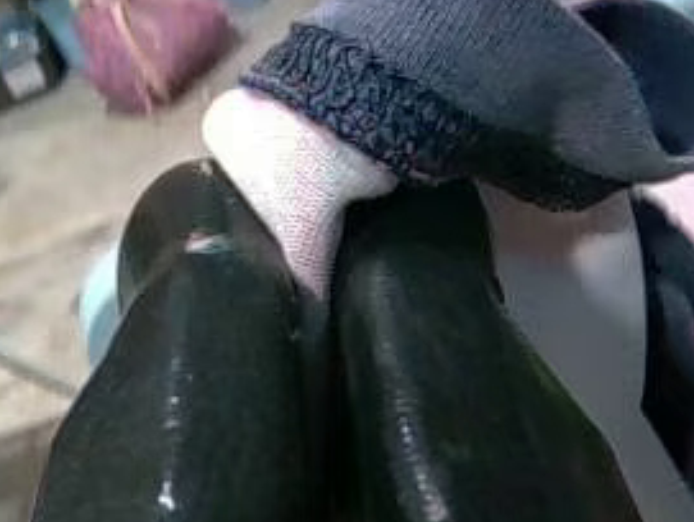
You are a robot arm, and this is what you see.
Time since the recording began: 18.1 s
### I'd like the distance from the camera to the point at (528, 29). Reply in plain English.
Seen from the camera, the point at (528, 29) lies at a depth of 8.0 cm.

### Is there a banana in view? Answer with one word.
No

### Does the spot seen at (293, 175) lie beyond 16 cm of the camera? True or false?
False.

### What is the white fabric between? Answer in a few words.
The two dark gripper fingers

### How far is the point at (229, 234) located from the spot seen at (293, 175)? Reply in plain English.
Measured point to point, the point at (229, 234) and the spot seen at (293, 175) are 0.7 cm apart.

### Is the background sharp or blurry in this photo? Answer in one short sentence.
The background is blurry.

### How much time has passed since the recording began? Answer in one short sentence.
18.1 s have passed since the recording began.

